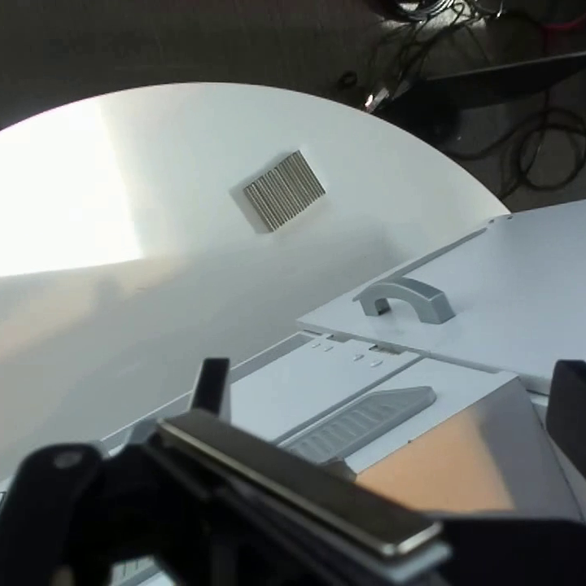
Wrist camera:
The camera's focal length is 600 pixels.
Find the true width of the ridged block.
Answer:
About 3.3 in, judging by the image.
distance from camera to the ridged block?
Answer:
Roughly 26.9 in from the viewpoint.
